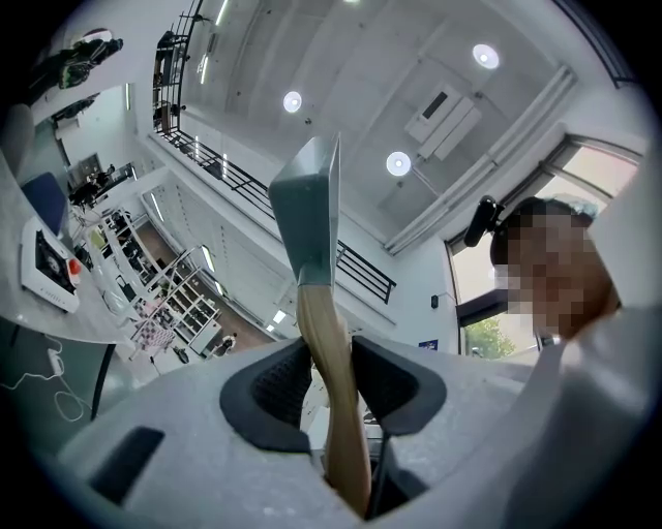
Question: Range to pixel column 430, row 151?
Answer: 99.8 in

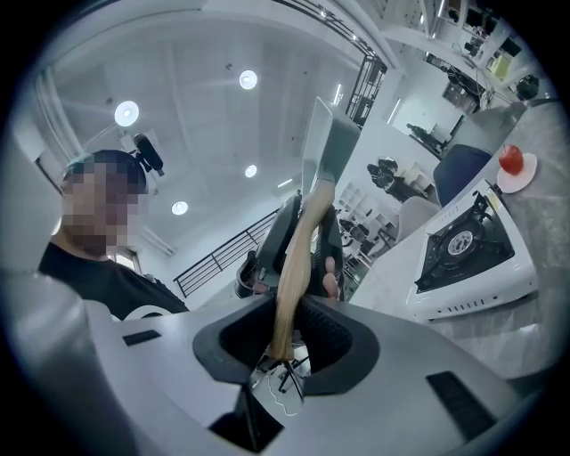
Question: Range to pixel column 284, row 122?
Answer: 199.3 in

